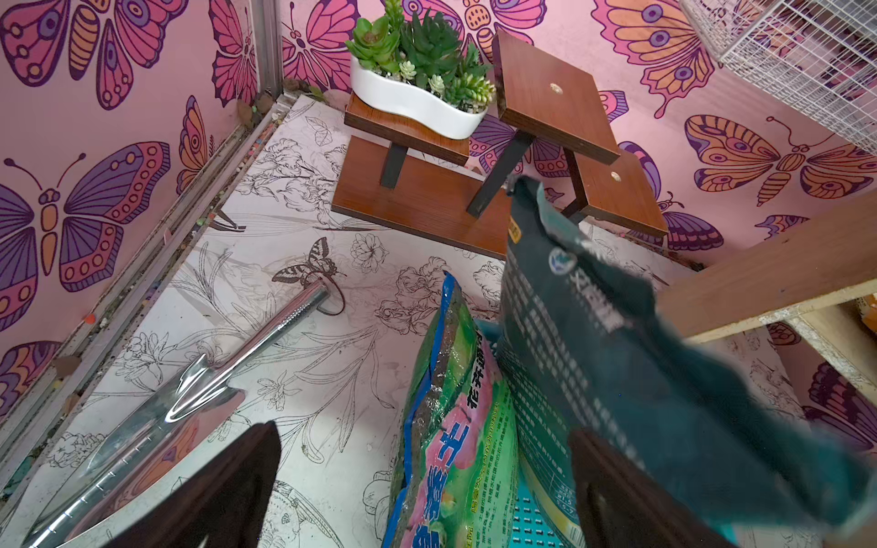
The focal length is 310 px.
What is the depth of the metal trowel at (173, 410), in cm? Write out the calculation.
Actual size ≈ 6.1 cm
Edge pixels: (156, 391), (201, 440)
Size in the image = √((201 − 156)² + (440 − 391)²) = 67 px
Distance from the camera = focal length × actual size ÷ size in the image = 310 × 6.1 ÷ 67 = 28.2 cm
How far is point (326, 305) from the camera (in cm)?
38.6
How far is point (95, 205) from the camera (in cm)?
30.6
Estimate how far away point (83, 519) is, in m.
0.235
